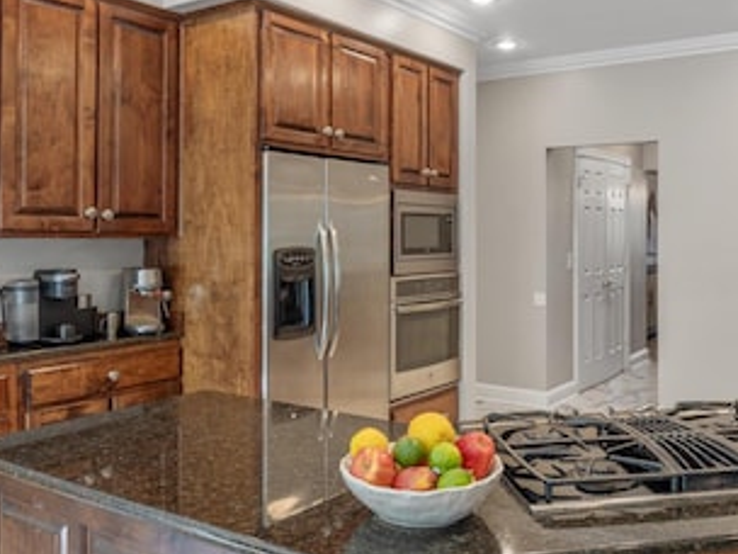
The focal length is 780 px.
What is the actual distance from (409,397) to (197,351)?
1272 millimetres

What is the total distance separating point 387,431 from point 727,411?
86cm

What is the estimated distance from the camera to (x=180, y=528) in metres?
1.38

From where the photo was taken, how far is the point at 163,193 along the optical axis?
12.0ft

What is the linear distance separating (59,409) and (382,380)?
1593 mm

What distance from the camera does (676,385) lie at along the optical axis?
5245 millimetres

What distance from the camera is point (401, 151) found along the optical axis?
431 cm

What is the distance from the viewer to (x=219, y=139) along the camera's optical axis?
3542mm

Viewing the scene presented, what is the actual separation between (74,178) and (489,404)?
3.85 metres

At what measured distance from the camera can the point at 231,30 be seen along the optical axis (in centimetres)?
351

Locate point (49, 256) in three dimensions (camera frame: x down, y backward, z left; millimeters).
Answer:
(-100, -3617, 1400)

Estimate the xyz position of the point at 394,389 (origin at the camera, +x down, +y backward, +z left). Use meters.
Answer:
(0.61, -4.26, -0.15)

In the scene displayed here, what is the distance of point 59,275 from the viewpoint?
3.41 m

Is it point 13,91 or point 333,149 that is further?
point 333,149

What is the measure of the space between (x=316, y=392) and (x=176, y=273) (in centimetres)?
87

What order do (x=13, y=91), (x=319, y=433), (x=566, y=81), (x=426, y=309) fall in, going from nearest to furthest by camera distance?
(x=319, y=433) < (x=13, y=91) < (x=426, y=309) < (x=566, y=81)

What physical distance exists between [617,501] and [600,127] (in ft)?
15.3

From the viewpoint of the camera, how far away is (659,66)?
523 centimetres

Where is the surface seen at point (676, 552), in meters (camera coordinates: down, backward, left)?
(0.43, -1.20, -0.48)

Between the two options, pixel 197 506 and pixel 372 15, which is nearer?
pixel 197 506

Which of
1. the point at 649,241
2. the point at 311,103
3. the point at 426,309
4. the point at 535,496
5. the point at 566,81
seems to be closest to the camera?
the point at 535,496

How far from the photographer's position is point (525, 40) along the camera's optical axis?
5.13m

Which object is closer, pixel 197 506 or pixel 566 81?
pixel 197 506
